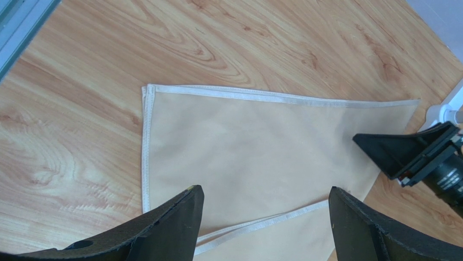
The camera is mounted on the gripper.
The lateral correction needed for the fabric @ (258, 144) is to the left.
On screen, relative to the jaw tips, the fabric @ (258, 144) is higher.
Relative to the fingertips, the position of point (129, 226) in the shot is lower.
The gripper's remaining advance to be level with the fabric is 17 centimeters.
